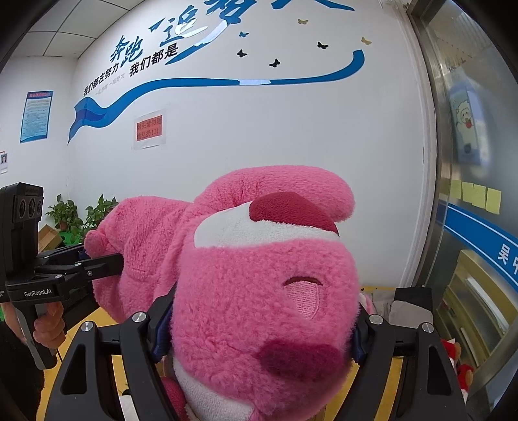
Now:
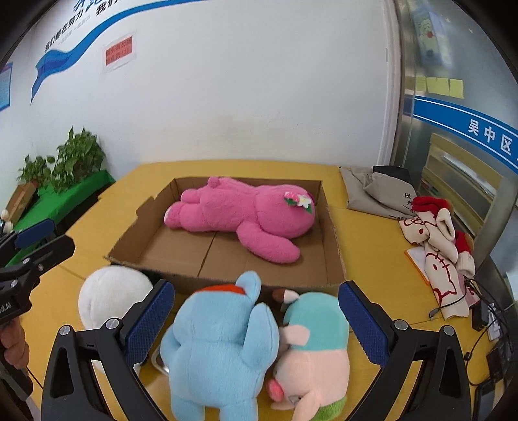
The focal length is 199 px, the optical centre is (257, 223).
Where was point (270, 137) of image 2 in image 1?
hidden
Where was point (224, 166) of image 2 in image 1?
hidden
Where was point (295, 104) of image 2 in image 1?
hidden
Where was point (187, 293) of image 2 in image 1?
out of view
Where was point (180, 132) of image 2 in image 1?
hidden
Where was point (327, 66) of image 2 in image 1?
[361, 179]
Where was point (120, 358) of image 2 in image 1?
on the gripper
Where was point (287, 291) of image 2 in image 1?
out of view
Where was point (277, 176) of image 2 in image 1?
hidden
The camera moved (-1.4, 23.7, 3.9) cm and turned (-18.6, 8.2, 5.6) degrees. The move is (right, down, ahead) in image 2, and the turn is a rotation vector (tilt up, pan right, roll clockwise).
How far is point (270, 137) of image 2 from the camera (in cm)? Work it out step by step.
Same point in image 1: hidden, so can't triangulate
Depth ≈ 85.5 cm
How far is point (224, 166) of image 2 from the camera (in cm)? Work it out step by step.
Same point in image 1: hidden, so can't triangulate
Depth ≈ 86.6 cm
